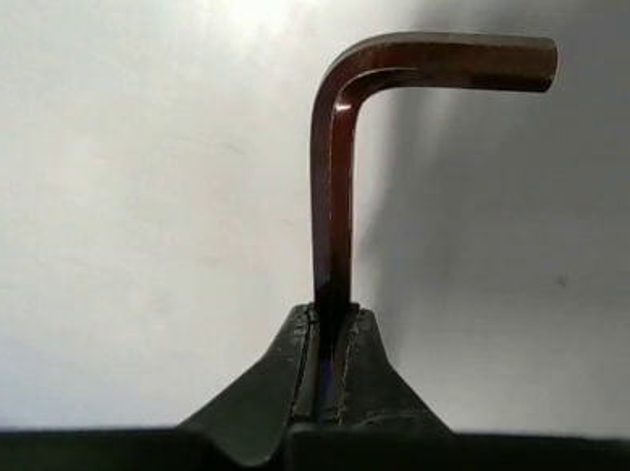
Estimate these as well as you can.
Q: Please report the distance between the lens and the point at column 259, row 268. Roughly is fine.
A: 0.19 m
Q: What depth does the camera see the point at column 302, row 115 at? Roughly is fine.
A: 0.16 m
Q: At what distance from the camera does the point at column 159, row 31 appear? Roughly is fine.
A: 0.16 m
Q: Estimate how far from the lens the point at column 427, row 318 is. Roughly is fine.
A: 0.19 m
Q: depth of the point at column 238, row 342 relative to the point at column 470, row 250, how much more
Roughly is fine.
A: 0.03 m
